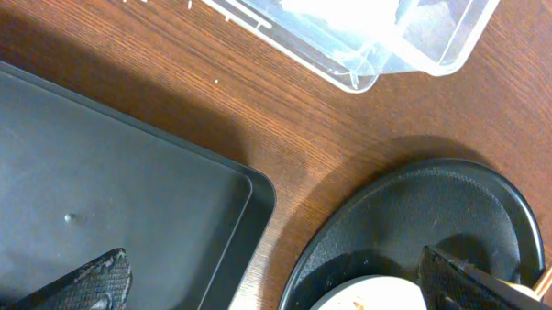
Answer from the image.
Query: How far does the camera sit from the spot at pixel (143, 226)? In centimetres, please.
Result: 24.2 centimetres
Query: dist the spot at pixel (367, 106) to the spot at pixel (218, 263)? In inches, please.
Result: 8.1 inches
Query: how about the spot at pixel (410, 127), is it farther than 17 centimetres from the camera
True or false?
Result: true
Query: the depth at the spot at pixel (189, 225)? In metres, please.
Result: 0.253 metres
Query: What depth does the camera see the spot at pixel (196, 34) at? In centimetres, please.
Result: 24.2 centimetres
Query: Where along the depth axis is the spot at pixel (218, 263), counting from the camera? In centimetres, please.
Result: 26.4 centimetres
